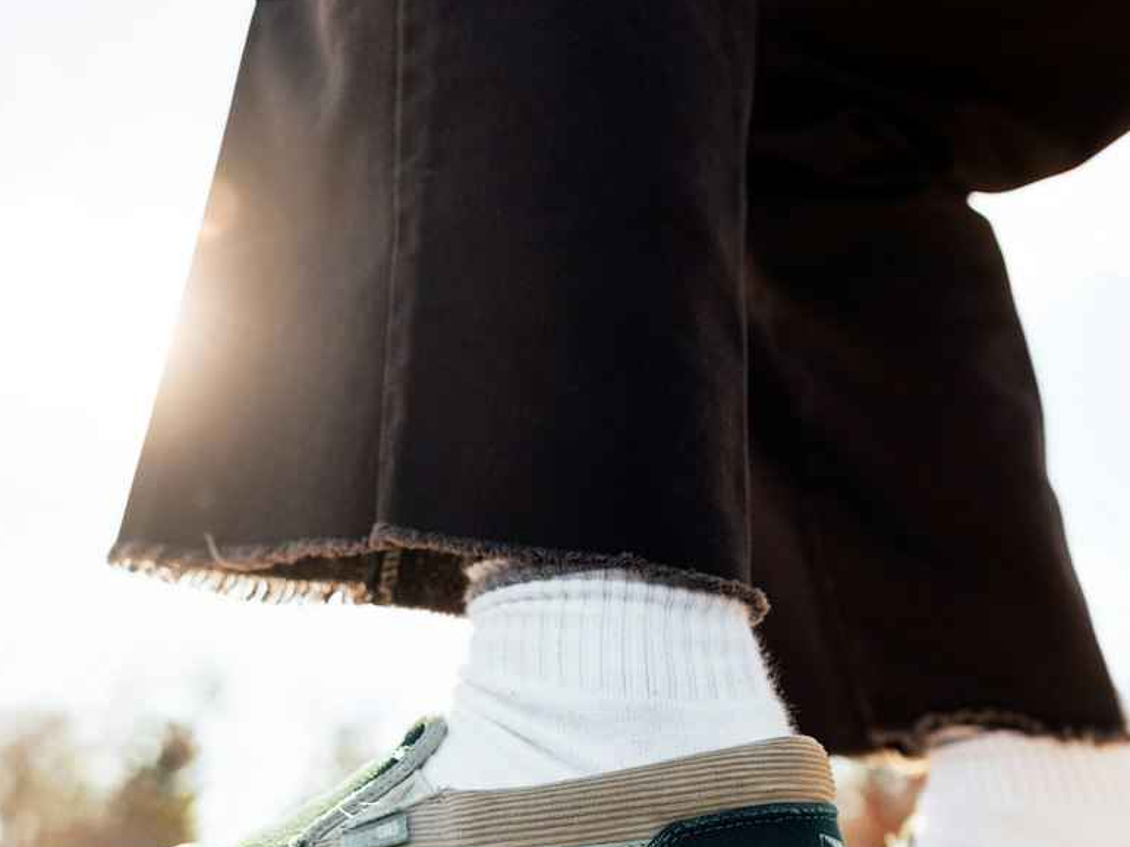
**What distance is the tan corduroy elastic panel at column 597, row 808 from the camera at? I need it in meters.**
Roughly 0.57 meters

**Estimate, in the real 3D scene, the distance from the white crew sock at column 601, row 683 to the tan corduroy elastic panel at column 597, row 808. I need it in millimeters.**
Roughly 41 millimeters

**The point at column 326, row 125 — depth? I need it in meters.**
Roughly 0.63 meters

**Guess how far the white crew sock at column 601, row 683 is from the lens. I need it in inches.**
Roughly 23 inches

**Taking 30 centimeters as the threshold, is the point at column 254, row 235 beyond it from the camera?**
Yes

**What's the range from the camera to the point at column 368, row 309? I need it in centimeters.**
Roughly 60 centimeters

